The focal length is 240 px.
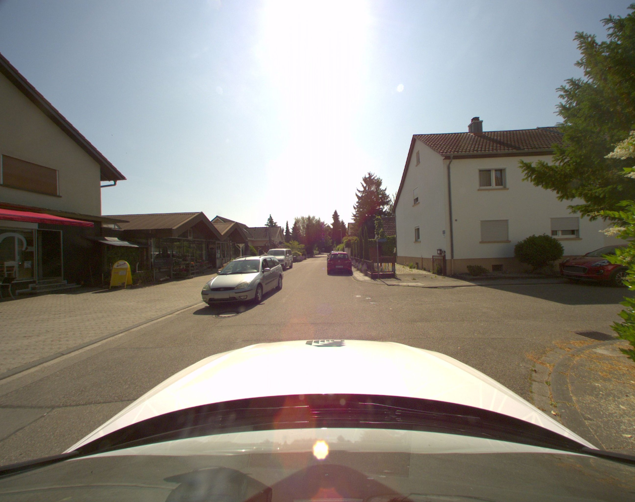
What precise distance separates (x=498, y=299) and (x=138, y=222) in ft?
67.2

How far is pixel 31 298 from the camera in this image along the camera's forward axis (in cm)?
944

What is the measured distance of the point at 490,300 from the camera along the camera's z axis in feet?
22.8

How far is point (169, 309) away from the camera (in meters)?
7.36

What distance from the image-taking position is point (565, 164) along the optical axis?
3.28m

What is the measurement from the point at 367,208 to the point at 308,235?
17.5 meters

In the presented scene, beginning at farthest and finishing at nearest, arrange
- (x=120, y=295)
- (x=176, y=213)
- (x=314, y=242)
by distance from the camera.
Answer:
(x=314, y=242), (x=176, y=213), (x=120, y=295)

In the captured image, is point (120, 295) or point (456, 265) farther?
point (456, 265)

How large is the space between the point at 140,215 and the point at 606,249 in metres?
23.0

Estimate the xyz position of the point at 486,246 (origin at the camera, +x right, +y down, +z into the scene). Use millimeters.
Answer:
(8889, -157, 12823)

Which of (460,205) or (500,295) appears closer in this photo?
(500,295)

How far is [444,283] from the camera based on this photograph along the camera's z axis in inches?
415

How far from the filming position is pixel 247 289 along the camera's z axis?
7307 mm

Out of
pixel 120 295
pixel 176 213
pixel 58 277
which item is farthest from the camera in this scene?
pixel 176 213

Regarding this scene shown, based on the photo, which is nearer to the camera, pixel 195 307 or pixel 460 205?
pixel 195 307

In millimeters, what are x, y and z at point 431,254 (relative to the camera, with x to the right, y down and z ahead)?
(6853, 324, 14889)

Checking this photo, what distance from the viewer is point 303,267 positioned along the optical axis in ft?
79.3

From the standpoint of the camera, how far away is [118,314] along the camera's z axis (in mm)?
6826

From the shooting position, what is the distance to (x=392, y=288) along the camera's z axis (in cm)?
960

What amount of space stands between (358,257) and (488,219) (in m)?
8.44

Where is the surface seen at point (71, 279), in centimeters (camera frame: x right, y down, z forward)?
(-1246, 148, 1181)

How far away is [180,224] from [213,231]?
3897 mm

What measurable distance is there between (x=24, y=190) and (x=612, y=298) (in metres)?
17.4
